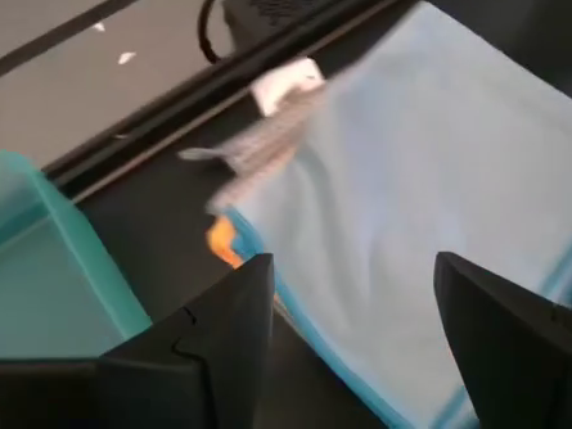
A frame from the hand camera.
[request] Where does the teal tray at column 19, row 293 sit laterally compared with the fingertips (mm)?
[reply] left 198
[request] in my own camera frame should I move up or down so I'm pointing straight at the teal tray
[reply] down
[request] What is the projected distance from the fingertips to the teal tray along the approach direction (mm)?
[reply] 126
